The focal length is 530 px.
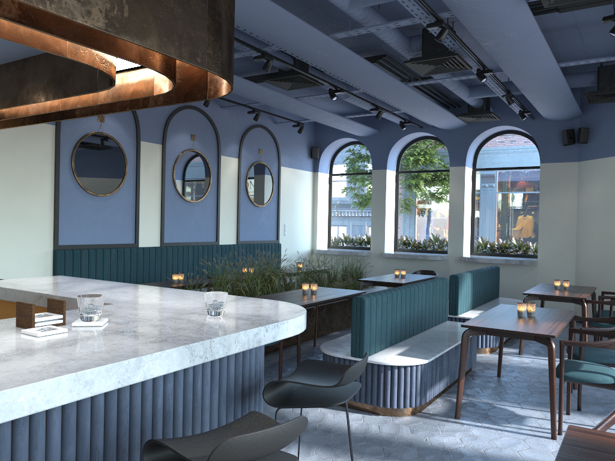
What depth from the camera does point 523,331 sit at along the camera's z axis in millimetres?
4021

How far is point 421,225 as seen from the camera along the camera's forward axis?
10907 millimetres

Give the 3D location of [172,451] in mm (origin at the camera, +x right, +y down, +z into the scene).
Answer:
(-436, 712, 1713)

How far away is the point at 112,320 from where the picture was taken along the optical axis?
2267 mm

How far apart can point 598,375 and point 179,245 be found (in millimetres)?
6106

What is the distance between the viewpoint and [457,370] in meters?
5.13

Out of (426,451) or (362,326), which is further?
(362,326)

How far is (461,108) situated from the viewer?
998cm

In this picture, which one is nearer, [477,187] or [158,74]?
[158,74]

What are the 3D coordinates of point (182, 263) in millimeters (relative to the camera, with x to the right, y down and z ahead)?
(-1949, 512, 8330)

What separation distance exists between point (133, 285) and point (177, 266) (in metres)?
4.79

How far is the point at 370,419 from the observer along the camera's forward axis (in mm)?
4195

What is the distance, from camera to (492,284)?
26.0ft

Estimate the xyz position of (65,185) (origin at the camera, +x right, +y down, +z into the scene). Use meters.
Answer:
(-3.04, -0.57, 6.68)

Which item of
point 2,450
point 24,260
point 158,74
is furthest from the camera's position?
point 24,260

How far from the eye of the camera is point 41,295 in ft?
10.1

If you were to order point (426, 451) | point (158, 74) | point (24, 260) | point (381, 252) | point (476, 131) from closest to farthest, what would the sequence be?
point (158, 74), point (426, 451), point (24, 260), point (476, 131), point (381, 252)

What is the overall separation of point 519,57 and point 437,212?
5.23m

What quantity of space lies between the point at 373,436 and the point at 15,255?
4.65 m

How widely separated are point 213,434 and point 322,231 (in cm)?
1019

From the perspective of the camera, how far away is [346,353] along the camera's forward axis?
14.7 ft

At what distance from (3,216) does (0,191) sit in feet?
0.94
